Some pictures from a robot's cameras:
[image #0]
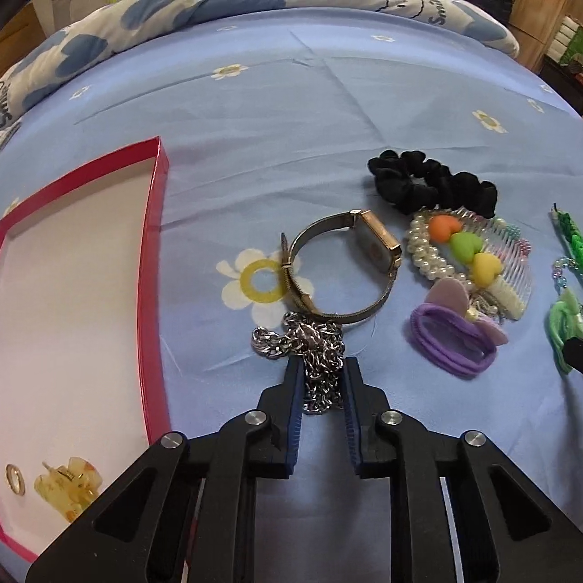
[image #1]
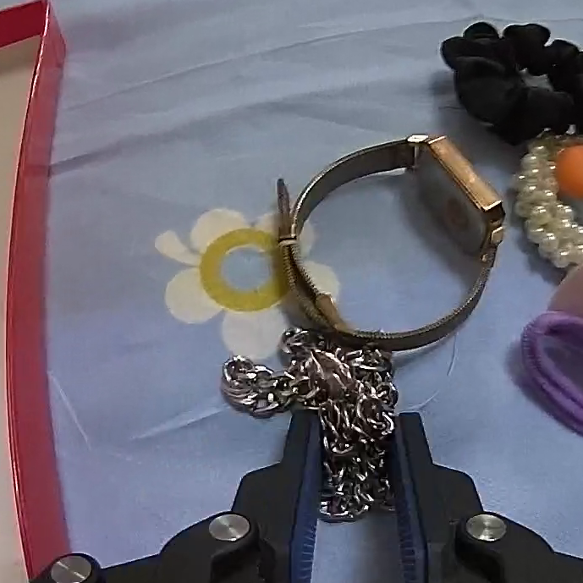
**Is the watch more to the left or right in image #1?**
right

